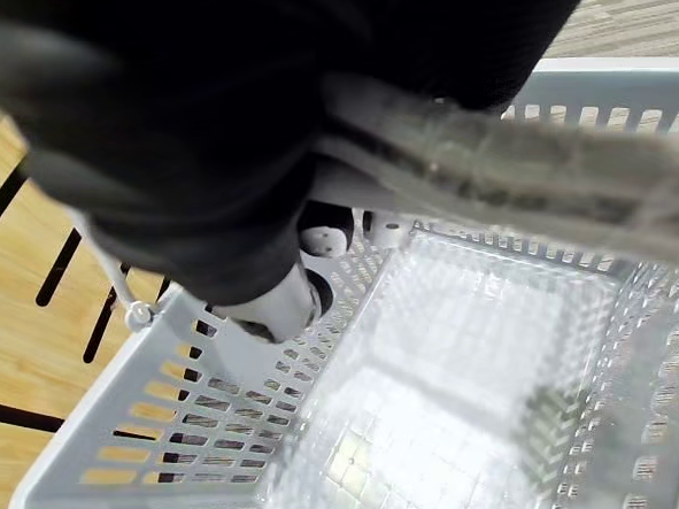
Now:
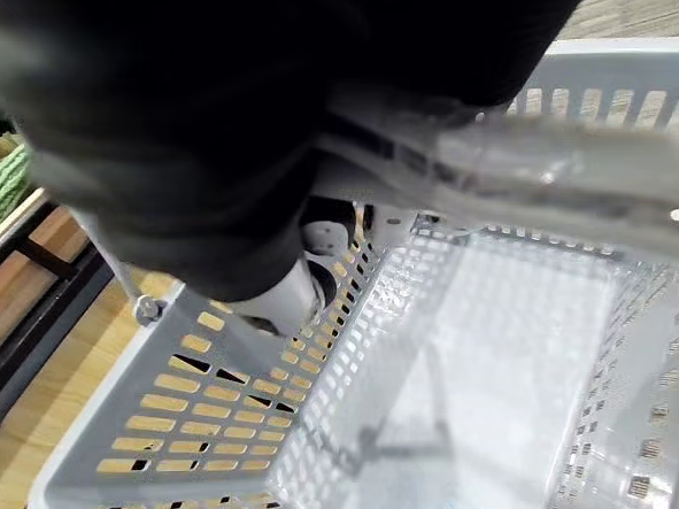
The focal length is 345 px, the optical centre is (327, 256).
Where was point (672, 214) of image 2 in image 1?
moved
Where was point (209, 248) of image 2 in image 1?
on the gripper
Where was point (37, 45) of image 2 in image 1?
on the gripper
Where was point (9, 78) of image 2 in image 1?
on the gripper
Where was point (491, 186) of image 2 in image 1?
on the gripper
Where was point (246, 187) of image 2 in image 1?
on the gripper
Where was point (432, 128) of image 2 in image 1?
on the gripper
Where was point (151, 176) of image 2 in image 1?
on the gripper
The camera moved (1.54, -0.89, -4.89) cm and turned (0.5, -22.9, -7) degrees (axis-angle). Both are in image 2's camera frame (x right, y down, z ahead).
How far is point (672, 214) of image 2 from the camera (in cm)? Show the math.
In image 1: it moved, so can't triangulate
Estimated depth ~ 4.7 cm
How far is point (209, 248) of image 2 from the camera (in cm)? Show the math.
In image 1: it moves with the camera, so can't triangulate
Estimated depth ~ 7.1 cm
